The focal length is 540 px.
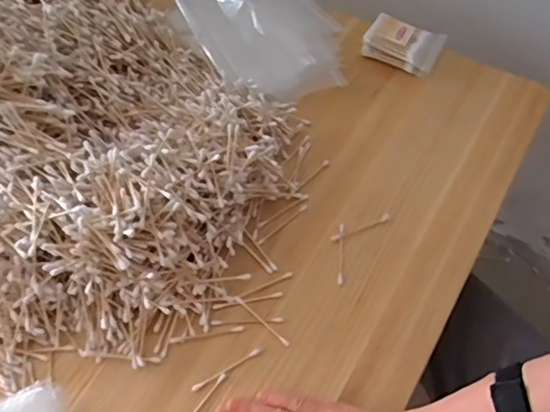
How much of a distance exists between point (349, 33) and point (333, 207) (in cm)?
22.5

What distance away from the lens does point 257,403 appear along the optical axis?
46.6 cm

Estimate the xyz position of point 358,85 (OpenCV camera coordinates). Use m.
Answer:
(0.098, -0.139, 0.632)

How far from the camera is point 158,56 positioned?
65.3 centimetres

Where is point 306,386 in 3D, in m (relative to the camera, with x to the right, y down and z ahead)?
(0.029, 0.163, 0.479)

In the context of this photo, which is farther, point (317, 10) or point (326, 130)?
point (317, 10)

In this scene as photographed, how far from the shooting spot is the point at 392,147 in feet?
1.946

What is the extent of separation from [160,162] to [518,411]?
0.369 m

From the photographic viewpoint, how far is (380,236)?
1.807ft

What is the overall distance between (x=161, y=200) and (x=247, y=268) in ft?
0.359

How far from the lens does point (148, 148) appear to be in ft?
1.705

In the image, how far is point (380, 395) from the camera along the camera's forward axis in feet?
1.564

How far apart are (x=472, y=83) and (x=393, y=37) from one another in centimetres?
10.4

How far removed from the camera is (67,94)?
1.935 feet

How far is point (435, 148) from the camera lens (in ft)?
1.915

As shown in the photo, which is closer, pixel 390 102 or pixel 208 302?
pixel 208 302

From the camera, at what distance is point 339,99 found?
619mm

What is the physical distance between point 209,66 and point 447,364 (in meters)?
0.421

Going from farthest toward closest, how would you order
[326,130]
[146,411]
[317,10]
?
1. [317,10]
2. [326,130]
3. [146,411]

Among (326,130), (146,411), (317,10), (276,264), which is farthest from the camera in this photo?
(317,10)

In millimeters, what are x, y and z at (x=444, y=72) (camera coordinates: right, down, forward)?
(194, -150, 613)

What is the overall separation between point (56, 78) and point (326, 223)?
12.49 inches

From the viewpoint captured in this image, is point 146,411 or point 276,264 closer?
point 146,411
